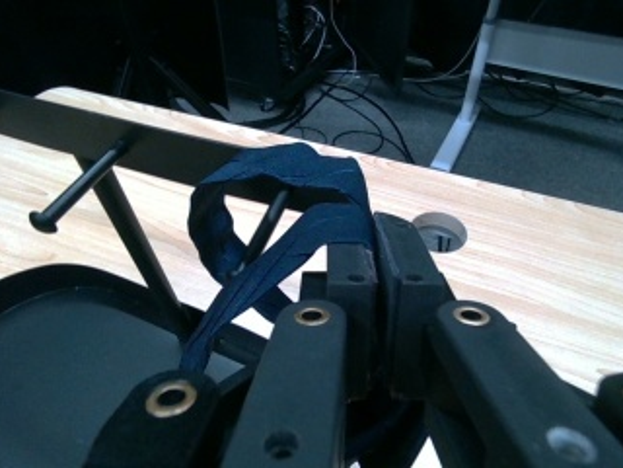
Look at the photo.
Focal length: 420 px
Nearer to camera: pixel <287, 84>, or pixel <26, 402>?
pixel <26, 402>

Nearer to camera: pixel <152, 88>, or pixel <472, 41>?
pixel <152, 88>

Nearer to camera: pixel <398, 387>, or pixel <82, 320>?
pixel <398, 387>

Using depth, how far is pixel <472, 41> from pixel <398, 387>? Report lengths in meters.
1.933 metres

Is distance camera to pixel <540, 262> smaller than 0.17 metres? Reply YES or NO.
NO

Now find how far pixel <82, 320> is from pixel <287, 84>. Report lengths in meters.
1.489 metres

